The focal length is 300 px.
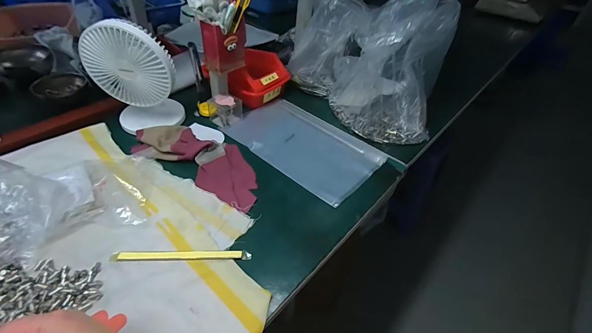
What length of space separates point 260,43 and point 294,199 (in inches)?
20.25

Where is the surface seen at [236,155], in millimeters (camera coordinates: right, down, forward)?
(-120, -23, 607)

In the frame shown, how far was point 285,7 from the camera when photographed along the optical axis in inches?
50.76

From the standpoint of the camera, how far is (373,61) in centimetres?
56.4

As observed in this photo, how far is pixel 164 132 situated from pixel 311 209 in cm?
35.2

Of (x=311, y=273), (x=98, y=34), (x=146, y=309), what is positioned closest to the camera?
(x=146, y=309)

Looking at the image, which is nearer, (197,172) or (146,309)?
(146,309)

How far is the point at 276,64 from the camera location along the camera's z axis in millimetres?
745

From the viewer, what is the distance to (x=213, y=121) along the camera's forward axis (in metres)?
0.696

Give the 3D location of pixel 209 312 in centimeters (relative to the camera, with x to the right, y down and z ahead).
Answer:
(-11.2, 18.8, 38.6)

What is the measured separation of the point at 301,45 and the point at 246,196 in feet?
1.558

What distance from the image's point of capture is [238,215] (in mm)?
500

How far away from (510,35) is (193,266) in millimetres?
2028

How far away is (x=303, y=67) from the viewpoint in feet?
2.654

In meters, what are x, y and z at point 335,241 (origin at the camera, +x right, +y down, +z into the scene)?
(0.063, 0.121, 0.479)

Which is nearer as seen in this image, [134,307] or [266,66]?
[134,307]

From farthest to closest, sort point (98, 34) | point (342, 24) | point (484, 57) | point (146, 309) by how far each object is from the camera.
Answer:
point (484, 57)
point (342, 24)
point (98, 34)
point (146, 309)

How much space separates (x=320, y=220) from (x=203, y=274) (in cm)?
20.3

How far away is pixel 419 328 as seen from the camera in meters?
1.005

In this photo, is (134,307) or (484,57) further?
(484,57)

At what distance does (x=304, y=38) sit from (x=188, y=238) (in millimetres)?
590

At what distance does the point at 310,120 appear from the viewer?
73.3 cm

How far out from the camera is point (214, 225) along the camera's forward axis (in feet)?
1.583
